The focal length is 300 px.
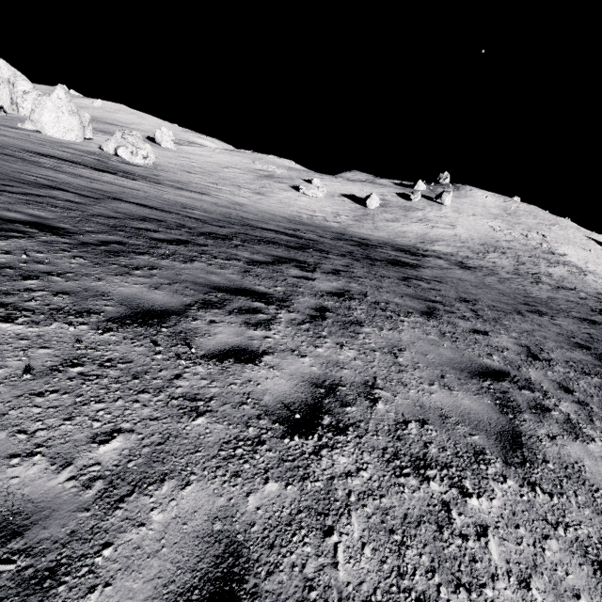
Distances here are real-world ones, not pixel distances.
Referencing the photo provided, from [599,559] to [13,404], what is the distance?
413 cm

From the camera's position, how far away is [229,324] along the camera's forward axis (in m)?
3.81

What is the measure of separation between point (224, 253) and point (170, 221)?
349 centimetres

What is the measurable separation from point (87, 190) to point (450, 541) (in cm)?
1396

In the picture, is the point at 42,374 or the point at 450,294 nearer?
the point at 42,374

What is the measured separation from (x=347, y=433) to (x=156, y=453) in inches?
58.4

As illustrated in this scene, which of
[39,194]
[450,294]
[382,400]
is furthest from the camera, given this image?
[450,294]

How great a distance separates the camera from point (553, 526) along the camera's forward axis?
2.26 metres

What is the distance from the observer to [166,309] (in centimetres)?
371

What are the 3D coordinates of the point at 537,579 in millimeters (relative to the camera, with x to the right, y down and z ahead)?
(1457, 1717, 1854)

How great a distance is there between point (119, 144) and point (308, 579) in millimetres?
38462

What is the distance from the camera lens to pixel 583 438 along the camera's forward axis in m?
3.54

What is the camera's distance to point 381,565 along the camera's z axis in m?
1.68

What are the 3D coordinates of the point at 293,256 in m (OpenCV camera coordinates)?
(-0.22, -1.41, 9.51)

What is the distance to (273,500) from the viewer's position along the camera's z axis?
6.08 ft

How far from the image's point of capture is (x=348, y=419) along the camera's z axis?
2.75 metres

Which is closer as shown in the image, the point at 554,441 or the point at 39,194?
the point at 554,441

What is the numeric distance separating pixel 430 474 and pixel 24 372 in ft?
10.5

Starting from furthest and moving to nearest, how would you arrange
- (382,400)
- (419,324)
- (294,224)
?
(294,224), (419,324), (382,400)

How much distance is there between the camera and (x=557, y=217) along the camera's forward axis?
218ft

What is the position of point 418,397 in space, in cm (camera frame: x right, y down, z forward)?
(133, 109, 342)

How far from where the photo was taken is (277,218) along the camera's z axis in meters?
23.4

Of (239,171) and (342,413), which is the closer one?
(342,413)
